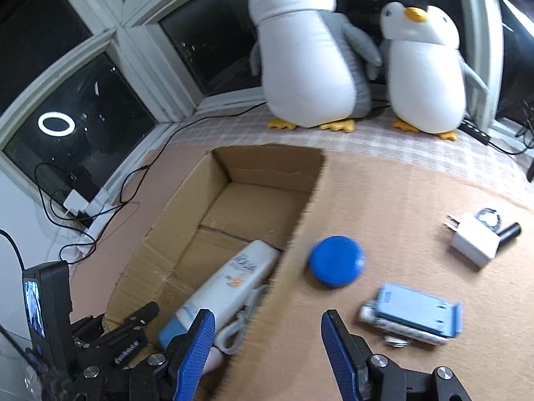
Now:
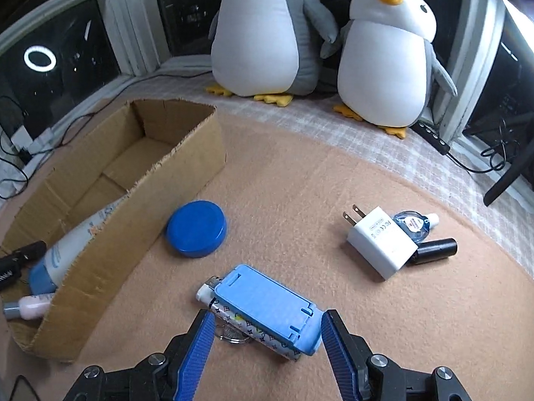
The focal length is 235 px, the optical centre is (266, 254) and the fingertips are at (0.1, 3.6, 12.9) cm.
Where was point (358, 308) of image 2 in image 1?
[470, 295]
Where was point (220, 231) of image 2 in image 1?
[361, 260]
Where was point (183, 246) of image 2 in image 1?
[334, 280]
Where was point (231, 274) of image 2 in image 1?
[383, 293]
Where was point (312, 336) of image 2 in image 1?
[451, 323]
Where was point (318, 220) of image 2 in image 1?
[426, 233]
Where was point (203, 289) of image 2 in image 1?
[364, 311]
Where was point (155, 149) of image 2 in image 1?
[255, 194]
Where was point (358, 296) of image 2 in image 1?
[469, 285]
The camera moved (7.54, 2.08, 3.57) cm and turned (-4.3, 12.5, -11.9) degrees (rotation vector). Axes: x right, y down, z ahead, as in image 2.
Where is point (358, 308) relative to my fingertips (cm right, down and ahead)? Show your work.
In image 1: (470, 295)
Lens distortion: too large to triangulate
Depth ≈ 15.8 cm
Right of the camera ≈ 6.6 cm
Down from the camera ≈ 3.9 cm
From the fingertips = (right, down, depth) − fingertips = (6.6, 3.9, 15.8) − (0.1, 3.6, 12.9) = (6.5, 0.3, 2.9) cm
Between the fingers? no
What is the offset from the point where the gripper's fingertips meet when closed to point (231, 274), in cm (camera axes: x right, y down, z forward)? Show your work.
In image 1: (383, 293)
Lens distortion: too large to triangulate
Depth ≈ 16.4 cm
Right of the camera = (x − centre x) × depth / focal length = (231 − 266) × 16.4 / 235 = -2.4 cm
Down from the camera = (y − centre y) × depth / focal length = (274 − 254) × 16.4 / 235 = 1.4 cm
From the fingertips = (right, down, depth) − fingertips = (-2.4, 1.4, 16.4) − (0.1, 3.6, 12.9) = (-2.5, -2.2, 3.5) cm
Between the fingers? no
